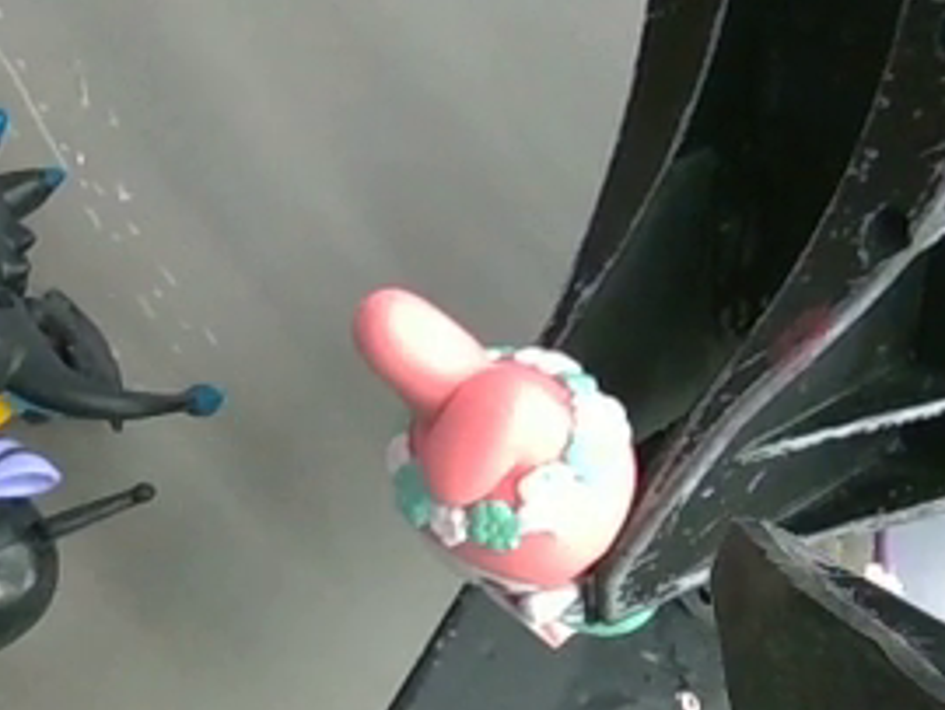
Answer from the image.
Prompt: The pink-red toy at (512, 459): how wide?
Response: About 38mm across.

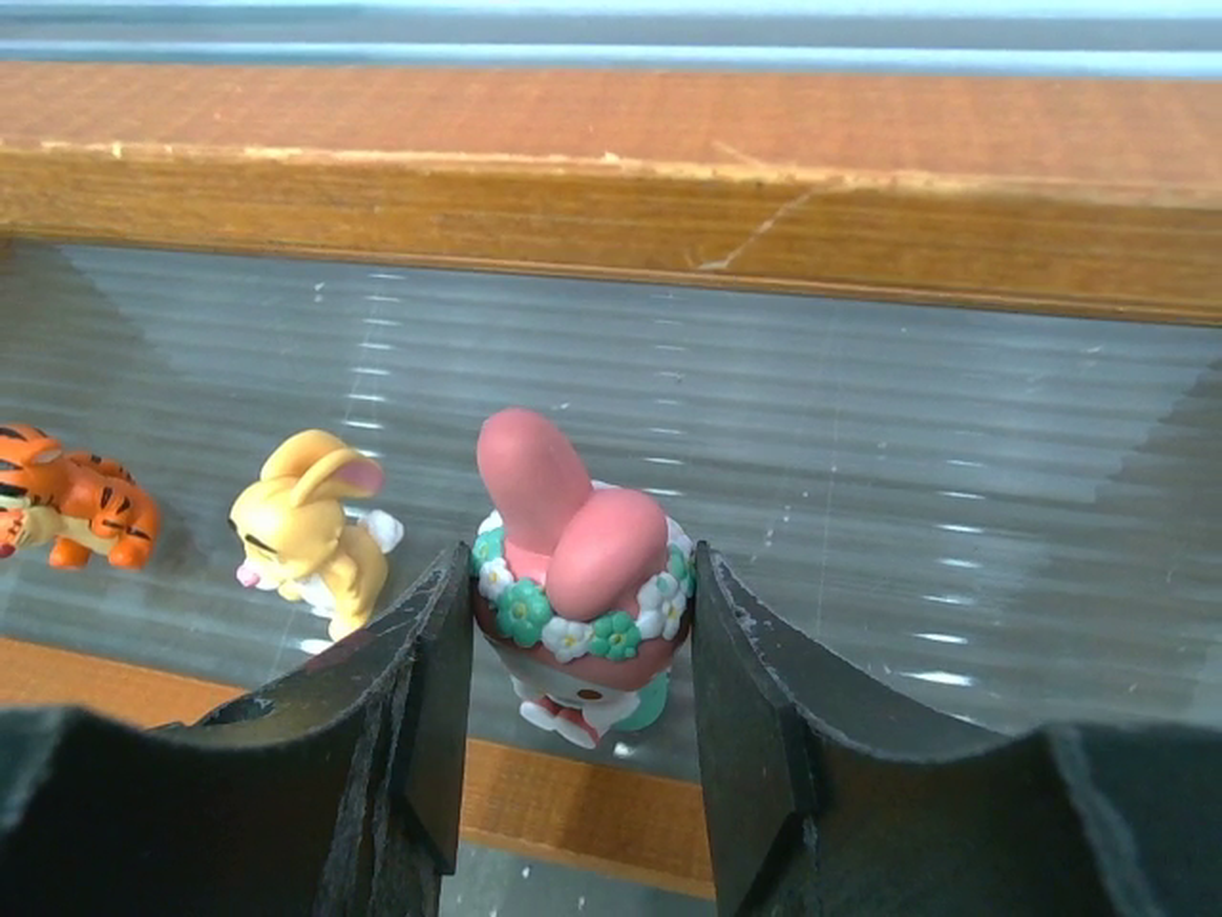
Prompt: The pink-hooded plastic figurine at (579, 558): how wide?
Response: About 38mm across.

